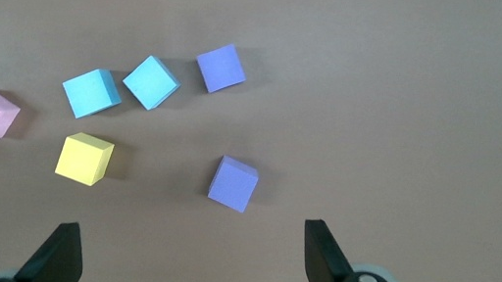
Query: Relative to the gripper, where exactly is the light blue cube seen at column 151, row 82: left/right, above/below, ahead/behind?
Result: left 8.8 cm, up 2.1 cm, forward 42.7 cm
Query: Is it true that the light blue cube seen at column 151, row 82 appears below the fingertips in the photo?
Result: no
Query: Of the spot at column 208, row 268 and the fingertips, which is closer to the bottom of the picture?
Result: the spot at column 208, row 268
